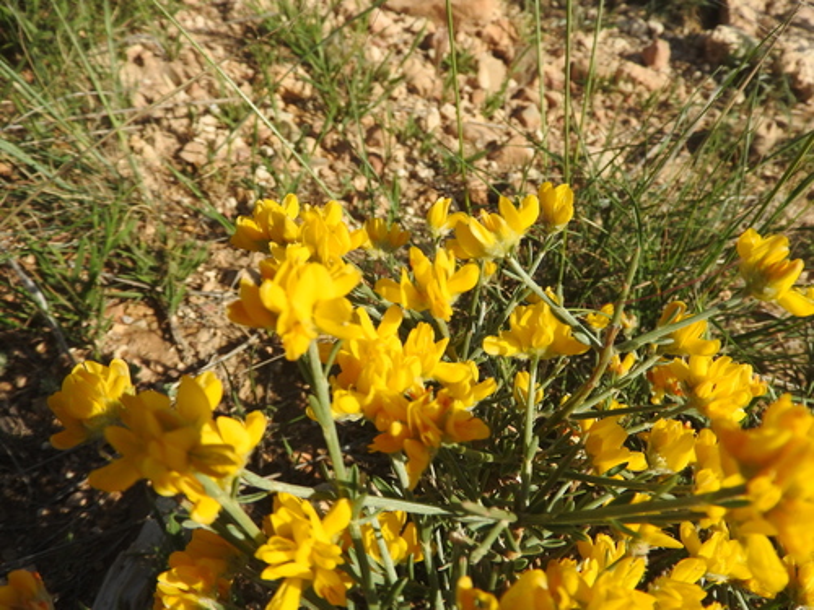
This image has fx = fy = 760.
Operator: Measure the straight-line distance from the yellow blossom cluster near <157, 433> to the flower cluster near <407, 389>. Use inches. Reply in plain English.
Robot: Between the yellow blossom cluster near <157, 433> and the flower cluster near <407, 389>, the distance is 2.5 inches.
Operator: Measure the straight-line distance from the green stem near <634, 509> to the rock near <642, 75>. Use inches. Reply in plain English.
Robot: Between the green stem near <634, 509> and the rock near <642, 75>, the distance is 16.1 inches.
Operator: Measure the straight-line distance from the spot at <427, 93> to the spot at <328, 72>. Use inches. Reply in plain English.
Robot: Between the spot at <427, 93> and the spot at <328, 72>, the distance is 2.6 inches.
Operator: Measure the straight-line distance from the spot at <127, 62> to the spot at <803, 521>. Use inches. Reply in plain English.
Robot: Between the spot at <127, 62> and the spot at <803, 521>, the distance is 16.3 inches.
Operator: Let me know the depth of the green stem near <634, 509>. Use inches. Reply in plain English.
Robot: The distance between the lens and the green stem near <634, 509> is 6.5 inches.
